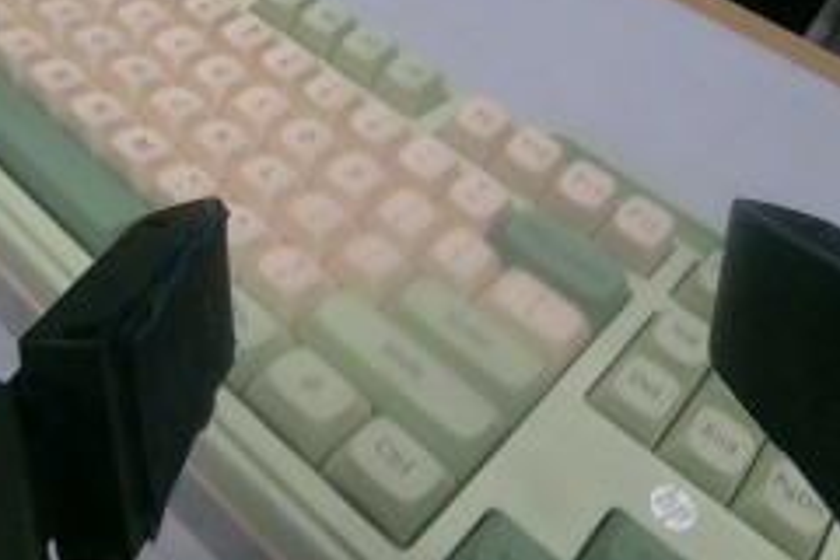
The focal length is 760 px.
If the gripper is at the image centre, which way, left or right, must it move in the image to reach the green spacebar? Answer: left
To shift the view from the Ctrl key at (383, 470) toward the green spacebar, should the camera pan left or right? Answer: left
